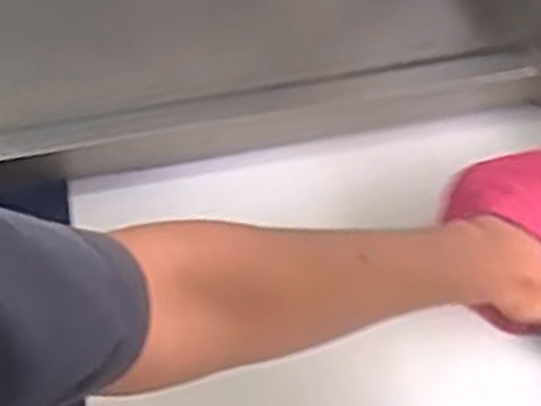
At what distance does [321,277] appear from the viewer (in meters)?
0.471

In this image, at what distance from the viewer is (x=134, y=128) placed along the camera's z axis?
0.710 metres

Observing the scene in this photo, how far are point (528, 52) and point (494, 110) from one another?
54 mm

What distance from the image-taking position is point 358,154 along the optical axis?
0.749 metres

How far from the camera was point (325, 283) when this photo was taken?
1.548 feet

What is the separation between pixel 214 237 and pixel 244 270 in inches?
0.83

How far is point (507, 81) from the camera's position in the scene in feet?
2.419

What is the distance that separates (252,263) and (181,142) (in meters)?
0.296

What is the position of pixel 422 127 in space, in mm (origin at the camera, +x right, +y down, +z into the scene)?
(126, -63, 761)

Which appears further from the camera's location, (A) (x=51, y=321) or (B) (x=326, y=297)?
(B) (x=326, y=297)

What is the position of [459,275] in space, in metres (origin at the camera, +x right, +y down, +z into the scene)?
(0.110, 0.042, 0.537)

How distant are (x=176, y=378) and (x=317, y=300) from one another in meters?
0.084

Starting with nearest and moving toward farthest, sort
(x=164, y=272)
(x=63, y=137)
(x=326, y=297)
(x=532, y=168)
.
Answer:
(x=164, y=272) < (x=326, y=297) < (x=532, y=168) < (x=63, y=137)

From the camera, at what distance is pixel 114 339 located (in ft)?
1.150

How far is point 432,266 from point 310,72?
0.878 ft

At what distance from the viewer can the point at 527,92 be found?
2.470ft

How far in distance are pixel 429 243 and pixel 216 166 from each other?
0.259 meters

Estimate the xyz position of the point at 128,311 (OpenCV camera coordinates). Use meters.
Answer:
(-0.055, 0.042, 0.364)

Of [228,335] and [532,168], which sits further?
[532,168]

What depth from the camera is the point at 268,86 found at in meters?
0.736

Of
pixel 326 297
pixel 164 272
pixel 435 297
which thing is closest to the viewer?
pixel 164 272

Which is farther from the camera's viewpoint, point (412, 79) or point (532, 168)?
point (412, 79)

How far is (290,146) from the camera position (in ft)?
2.470
